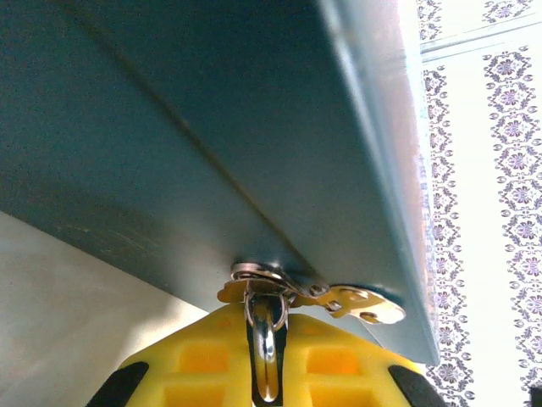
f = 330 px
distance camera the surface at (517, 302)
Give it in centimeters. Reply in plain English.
The estimated depth of the surface at (517, 302) from the camera is 53.3 cm.

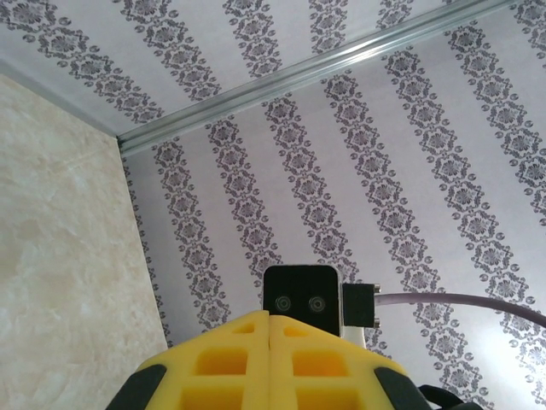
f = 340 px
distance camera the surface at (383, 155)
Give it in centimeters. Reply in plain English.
The estimated depth of the surface at (383, 155) from the camera is 67.4 cm.

